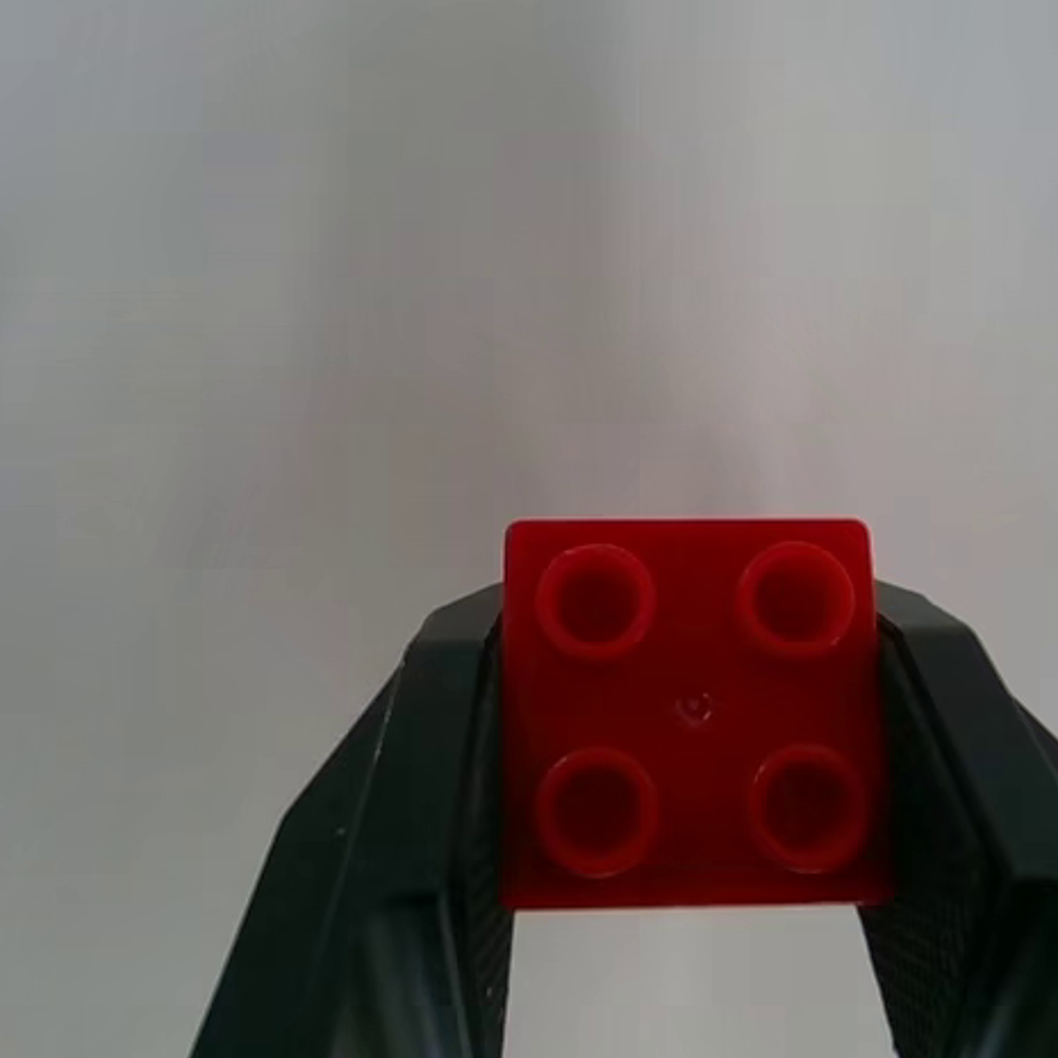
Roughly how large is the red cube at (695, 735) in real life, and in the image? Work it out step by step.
True size ≈ 3.1 cm
Edges: (693, 522), (697, 904)
Apparent size = √((697 − 693)² + (904 − 522)²) = 382 px
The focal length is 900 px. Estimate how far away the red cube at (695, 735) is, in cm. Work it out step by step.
Depth = focal length × true size / apparent size = 900 × 3.1 / 382 = 7.3 cm
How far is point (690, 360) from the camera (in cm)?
15.6
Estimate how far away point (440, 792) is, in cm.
6.1
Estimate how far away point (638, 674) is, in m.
0.074
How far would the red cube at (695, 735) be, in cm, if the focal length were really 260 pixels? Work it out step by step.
Depth = focal length × true size / apparent size = 260 × 3.1 / 382 = 2.1 cm
